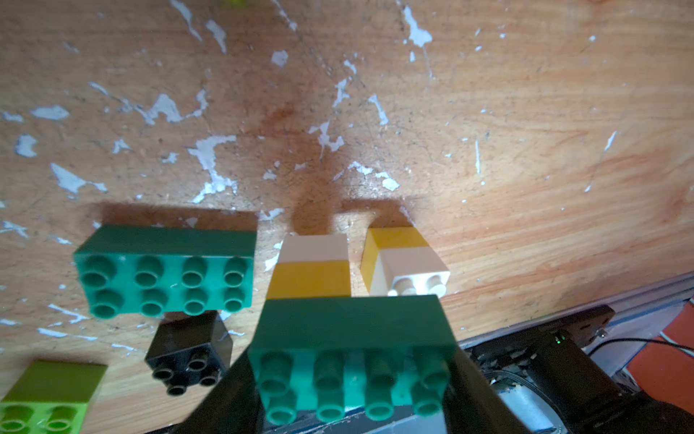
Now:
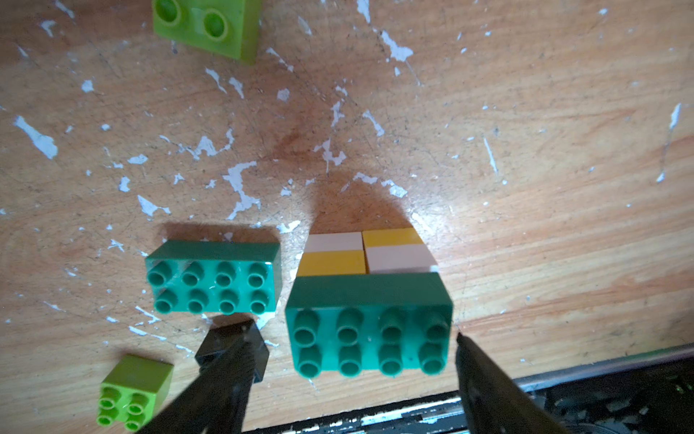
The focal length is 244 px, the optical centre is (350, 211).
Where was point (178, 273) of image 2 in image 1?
[127, 272]
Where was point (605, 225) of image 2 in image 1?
[544, 223]
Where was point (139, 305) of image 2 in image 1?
[55, 303]
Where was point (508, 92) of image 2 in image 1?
[505, 99]
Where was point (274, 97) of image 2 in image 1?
[268, 59]
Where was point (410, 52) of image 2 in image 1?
[429, 38]
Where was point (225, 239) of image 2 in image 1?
[186, 225]
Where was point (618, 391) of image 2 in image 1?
[519, 344]
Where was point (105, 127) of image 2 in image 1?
out of view
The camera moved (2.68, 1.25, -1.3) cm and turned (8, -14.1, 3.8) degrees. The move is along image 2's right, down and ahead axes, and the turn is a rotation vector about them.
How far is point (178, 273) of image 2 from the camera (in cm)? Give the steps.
Match in image 1: (127, 272)
Lens distortion: small
With the camera's turn undone = (127, 272) rotated by (-8, 14.1, -3.8) degrees = (216, 308)
Disparity in x = 216 − 178 = 38 px
Pixels from centre = 216 − 350 = -134 px
Depth = (focal length × move right − pixels from centre × move ahead) ÷ disparity = (244 × 2.68 − (-134) × (-1.3)) ÷ 38 = (653.92 − 174.2) ÷ 38 = 479.72 ÷ 38 = 12.6 cm
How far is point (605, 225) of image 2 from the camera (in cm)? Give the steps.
Match in image 1: (544, 223)
Lens distortion: small
With the camera's turn undone = (544, 223) rotated by (-8, 14.1, -3.8) degrees = (676, 247)
Disparity in x = 676 − 605 = 71 px
Pixels from centre = 676 − 350 = 326 px
Depth = (focal length × move right − pixels from centre × move ahead) ÷ disparity = (244 × 2.68 − 326 × (-1.3)) ÷ 71 = (653.92 − (-423.8)) ÷ 71 = 1077.72 ÷ 71 = 15.2 cm
